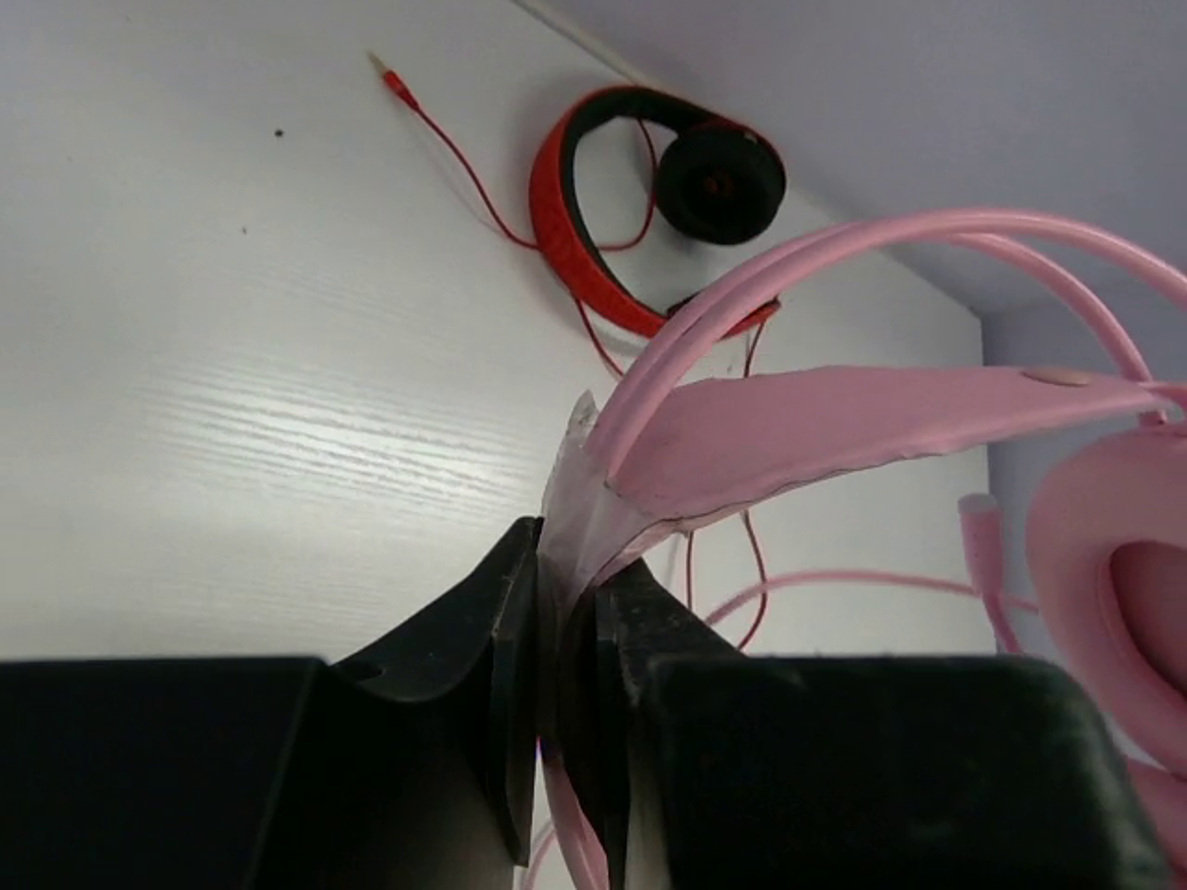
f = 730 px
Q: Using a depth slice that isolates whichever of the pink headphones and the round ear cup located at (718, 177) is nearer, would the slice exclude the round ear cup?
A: Yes.
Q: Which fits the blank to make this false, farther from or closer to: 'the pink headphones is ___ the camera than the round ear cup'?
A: Farther from.
